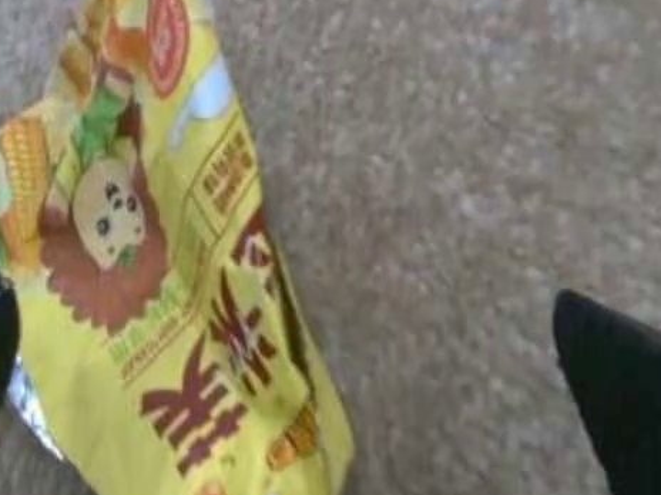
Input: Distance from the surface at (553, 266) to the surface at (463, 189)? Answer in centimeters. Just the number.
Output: 2
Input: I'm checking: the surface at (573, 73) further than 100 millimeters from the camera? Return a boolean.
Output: True
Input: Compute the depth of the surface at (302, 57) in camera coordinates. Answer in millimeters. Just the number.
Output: 159
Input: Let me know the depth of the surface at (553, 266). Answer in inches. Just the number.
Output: 6
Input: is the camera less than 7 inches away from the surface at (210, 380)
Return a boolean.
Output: True
